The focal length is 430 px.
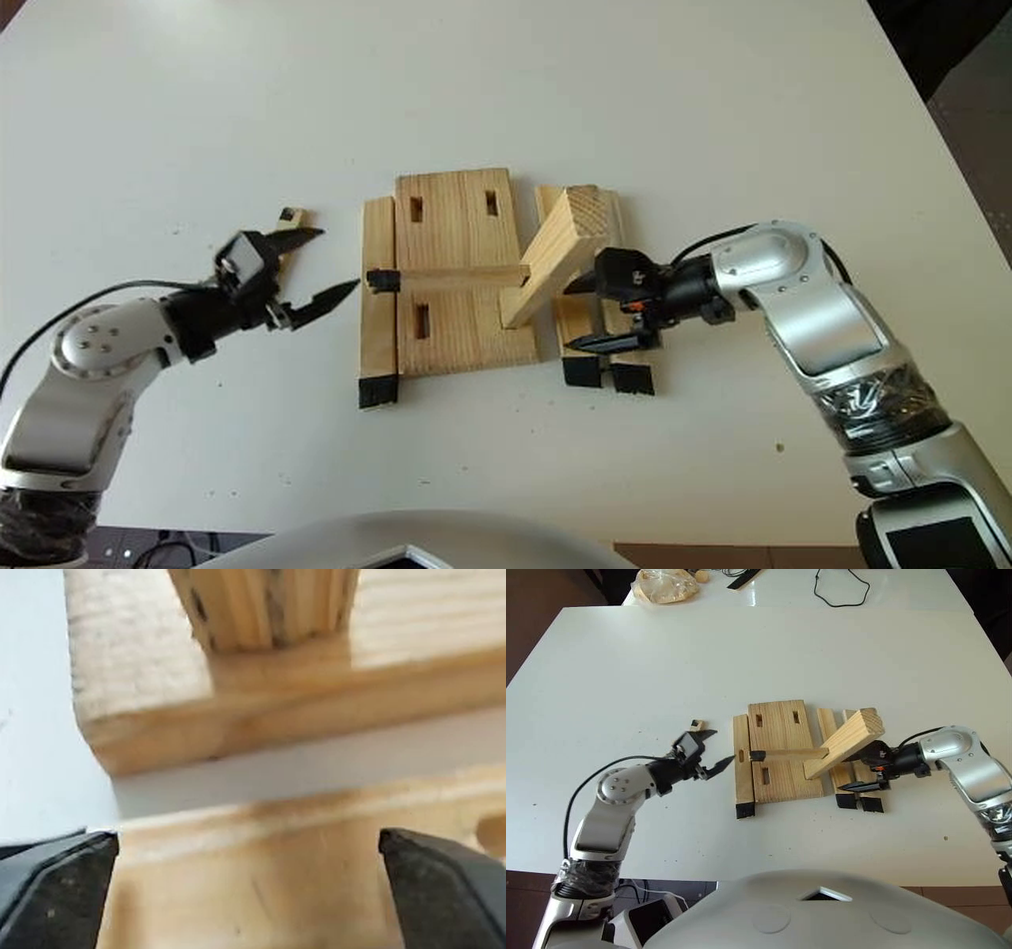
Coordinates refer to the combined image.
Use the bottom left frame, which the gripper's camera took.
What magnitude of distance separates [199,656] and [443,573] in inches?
2.51

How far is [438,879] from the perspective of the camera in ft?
0.232

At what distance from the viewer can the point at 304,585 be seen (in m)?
0.091

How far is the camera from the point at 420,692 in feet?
0.370

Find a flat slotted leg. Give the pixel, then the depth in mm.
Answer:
(308, 877), 96 mm

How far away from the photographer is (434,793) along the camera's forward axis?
0.329ft

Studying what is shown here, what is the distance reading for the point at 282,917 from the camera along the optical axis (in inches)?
3.63

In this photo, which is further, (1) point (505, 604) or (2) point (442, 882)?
(1) point (505, 604)

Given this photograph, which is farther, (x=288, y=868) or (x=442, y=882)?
(x=288, y=868)

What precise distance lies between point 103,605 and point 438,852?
9.6 centimetres

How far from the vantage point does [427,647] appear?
0.345 ft

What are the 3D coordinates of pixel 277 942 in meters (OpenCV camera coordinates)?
(0.005, 0.040, 0.090)

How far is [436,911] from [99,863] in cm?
6.6

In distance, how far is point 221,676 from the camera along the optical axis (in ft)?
0.345

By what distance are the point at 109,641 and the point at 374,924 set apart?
90mm

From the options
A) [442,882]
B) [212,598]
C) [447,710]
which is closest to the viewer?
[442,882]

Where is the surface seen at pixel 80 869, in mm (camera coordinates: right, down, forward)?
(-32, 21, 81)

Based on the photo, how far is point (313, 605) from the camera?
0.097 meters
